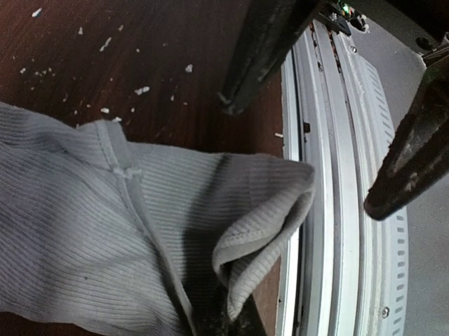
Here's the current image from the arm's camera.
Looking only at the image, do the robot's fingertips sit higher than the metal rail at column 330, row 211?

no

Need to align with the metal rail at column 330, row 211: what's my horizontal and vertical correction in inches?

right: 2.6 inches, then up: 0.1 inches

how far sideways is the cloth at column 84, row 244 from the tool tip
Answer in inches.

left: 2.1 inches

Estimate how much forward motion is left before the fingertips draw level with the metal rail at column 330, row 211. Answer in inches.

2.5 inches

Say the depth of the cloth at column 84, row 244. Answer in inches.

2.8 inches

